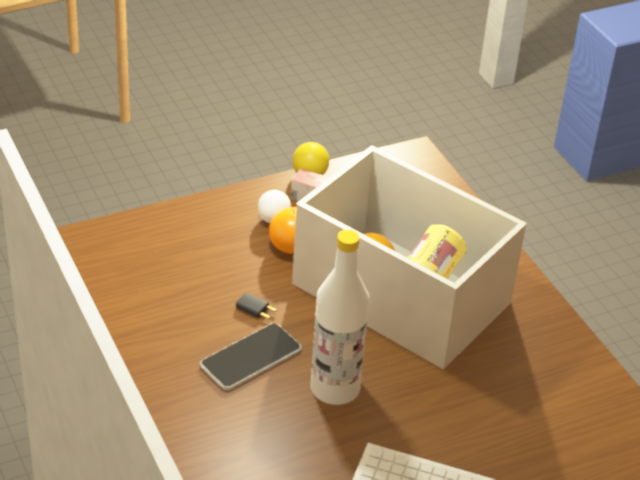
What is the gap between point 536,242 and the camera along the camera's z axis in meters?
3.696

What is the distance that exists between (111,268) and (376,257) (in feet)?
1.515

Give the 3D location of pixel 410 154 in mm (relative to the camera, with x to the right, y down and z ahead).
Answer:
(166, -157, 2654)

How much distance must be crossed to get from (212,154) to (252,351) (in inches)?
67.89

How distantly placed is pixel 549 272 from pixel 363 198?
4.246ft

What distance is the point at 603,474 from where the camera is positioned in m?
2.096

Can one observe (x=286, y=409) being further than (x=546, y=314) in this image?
No

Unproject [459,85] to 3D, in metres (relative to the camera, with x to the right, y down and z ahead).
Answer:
(0.407, -0.451, 4.215)

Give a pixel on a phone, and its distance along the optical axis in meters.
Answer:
[250, 356], 2.227 meters

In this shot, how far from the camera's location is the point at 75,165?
383.3 cm

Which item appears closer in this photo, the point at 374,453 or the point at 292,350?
the point at 374,453

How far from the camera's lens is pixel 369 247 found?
2.204 meters

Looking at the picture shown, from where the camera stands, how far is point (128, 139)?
12.901ft

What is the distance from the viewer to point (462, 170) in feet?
12.821

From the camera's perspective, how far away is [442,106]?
13.550ft

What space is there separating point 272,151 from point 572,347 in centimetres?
176.6

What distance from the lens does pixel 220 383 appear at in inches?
85.90

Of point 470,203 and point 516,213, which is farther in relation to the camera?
point 516,213
